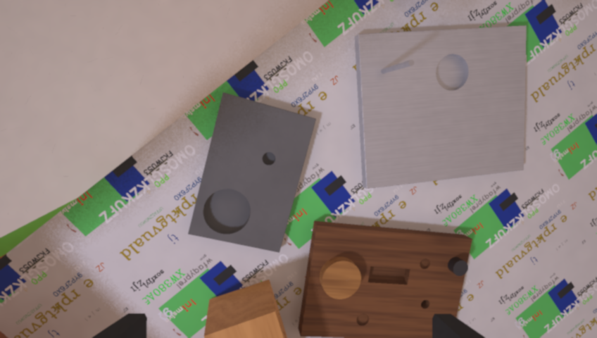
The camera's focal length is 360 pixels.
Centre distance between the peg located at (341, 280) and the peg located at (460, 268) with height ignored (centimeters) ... 13.6 cm
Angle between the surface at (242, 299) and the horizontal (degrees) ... 90°
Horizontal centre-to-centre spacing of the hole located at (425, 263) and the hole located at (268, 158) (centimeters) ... 20.9 cm
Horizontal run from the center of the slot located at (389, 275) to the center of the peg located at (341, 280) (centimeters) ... 5.8 cm
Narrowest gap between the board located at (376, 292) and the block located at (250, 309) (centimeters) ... 1.4 cm
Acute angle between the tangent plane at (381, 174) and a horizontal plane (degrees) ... 0°
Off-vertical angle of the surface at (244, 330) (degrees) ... 90°
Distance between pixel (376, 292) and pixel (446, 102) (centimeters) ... 21.8 cm
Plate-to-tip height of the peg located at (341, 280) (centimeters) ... 1.2 cm
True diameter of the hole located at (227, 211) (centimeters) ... 4.7 cm
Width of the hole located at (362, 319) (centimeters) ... 1.5 cm
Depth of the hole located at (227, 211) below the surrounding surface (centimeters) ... 1.0 cm
